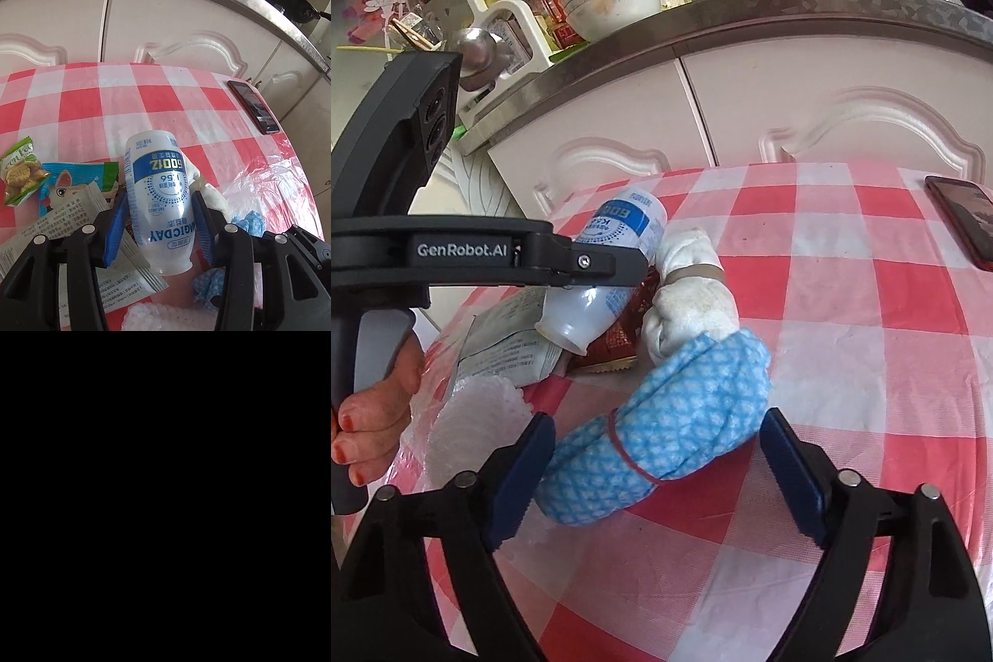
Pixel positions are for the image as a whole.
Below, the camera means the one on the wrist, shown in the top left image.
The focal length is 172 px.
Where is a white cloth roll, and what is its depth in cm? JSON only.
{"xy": [209, 191], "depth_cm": 13.7}
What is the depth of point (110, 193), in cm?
13.7
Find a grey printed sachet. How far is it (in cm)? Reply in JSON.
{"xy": [105, 283], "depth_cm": 8.9}
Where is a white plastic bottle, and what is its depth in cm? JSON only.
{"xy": [160, 200], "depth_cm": 9.6}
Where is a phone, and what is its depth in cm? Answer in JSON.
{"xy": [255, 106], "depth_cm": 29.5}
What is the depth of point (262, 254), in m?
0.061
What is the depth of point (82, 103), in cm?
19.9
